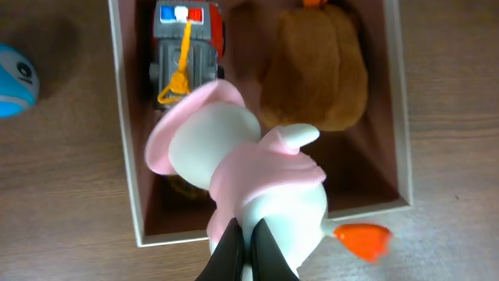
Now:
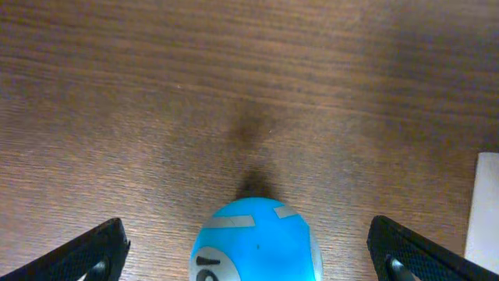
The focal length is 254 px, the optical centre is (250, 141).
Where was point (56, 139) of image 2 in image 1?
out of view
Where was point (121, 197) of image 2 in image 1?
out of view
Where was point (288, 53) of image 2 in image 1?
out of view
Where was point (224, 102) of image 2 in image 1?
out of view
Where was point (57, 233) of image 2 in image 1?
out of view
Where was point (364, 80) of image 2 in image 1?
out of view
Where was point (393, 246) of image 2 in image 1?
on the gripper
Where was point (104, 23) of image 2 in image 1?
out of view
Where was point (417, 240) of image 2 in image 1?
on the gripper
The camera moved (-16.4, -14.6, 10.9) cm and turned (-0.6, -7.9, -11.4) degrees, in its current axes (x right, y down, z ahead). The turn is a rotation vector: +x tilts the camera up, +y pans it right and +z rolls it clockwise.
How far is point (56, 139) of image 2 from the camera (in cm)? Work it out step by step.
Same point in image 1: out of view, so can't triangulate
Depth ≈ 15.5 cm
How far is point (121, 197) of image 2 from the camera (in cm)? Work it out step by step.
Same point in image 1: out of view, so can't triangulate
Depth ≈ 15.5 cm
